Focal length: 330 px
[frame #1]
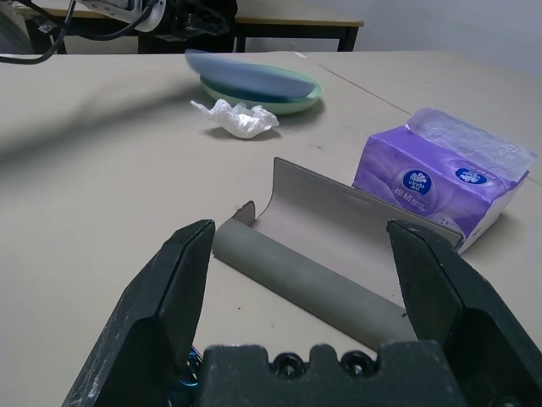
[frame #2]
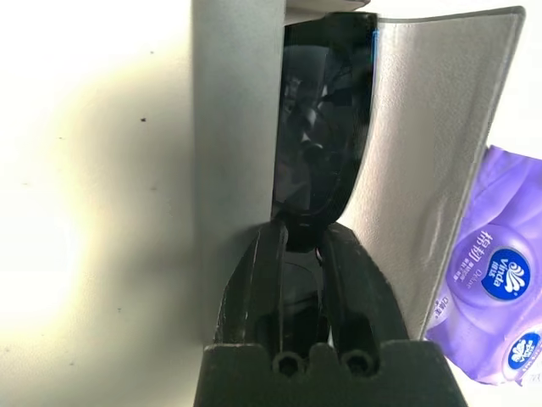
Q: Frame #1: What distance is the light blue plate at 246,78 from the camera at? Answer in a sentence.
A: Its depth is about 43.8 cm.
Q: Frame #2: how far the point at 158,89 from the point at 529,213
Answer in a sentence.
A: I'd say 18.6 cm.
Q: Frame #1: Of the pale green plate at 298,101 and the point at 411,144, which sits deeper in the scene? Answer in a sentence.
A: The pale green plate at 298,101 is further away.
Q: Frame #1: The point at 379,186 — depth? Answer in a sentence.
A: I'd estimate 32.7 cm.
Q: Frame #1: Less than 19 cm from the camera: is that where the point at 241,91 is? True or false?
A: False.
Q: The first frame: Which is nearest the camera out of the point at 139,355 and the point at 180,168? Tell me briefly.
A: Looks like the point at 139,355.
